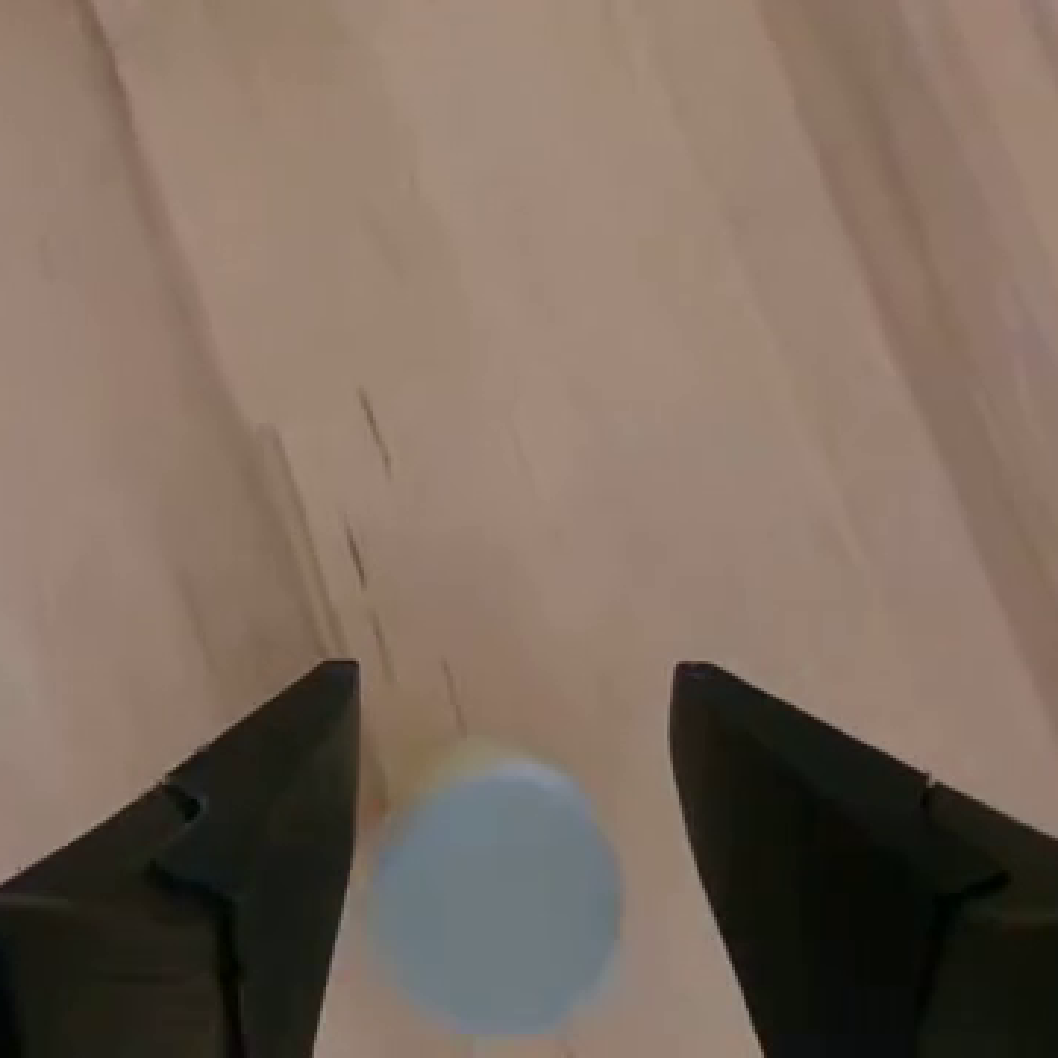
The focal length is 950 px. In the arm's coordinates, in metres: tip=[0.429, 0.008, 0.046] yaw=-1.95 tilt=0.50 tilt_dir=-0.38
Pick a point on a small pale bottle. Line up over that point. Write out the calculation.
Small pale bottle: at (498, 889)
Spot straight below the gripper: (497, 685)
Offset right in the image ≈ -0.004 m
Offset up in the image ≈ -0.020 m
Image right, in the arm's axes = (cos(yaw), sin(yaw)) = (cos(-1.95), sin(-1.95)) = (-0.370, -0.929)
Image up, in the arm's axes = (-sin(yaw), cos(yaw)) = (0.929, -0.370)
Move = offset right × image right + offset up × image up = -0.004 × (-0.370, -0.929) + (-0.020) × (0.929, -0.370) = (-0.017, 0.011) m
New position = tip + move = (0.429, 0.008) + (-0.017, 0.011) = (0.412, 0.019) m
Distance to move = √((-0.017)² + 0.011²) = 0.02025 m
Already lined up (within 0.02 m)? 0.02025 ≥ 0.02, so no
